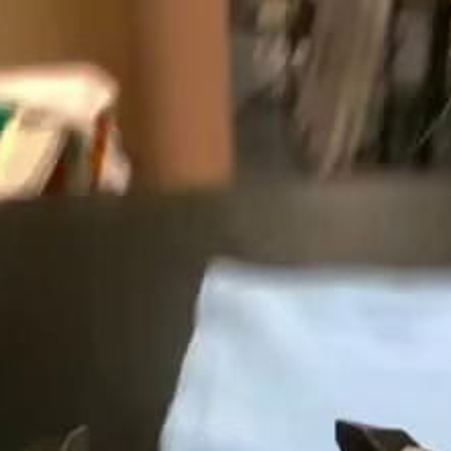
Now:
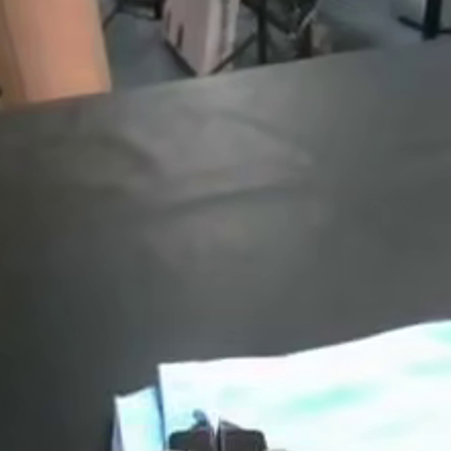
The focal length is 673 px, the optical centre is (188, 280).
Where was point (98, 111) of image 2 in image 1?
[216, 206]
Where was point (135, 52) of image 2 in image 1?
[263, 143]
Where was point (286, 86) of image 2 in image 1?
[363, 205]
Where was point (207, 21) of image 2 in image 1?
[332, 125]
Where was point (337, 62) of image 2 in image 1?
[411, 190]
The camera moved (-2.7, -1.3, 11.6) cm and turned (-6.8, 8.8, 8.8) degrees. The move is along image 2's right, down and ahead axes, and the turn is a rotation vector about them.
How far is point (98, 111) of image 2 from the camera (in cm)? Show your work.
Same point in image 1: (216, 206)
Lens distortion: small
Without the rotation = (216, 206) rotated by (6.8, -8.8, -8.8) degrees = (94, 128)
Disparity in y = 128 - 111 = 17 px
Pixels from centre = 128 - 280 = -152 px
Depth = (focal length * move down - pixels from centre * move ahead) / disparity = (673 * (-1.3) - (-152) * 11.6) / 17 = (-874.9 - (-1763.2)) / 17 = 888.3 / 17 = 52.3 cm
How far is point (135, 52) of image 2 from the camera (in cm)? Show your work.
Same point in image 1: (263, 143)
Lens distortion: small
Without the rotation = (263, 143) rotated by (6.8, -8.8, -8.8) degrees = (132, 56)
Disparity in y = 56 - 52 = 4 px, too small to triangulate
Depth ≈ 303.3 cm
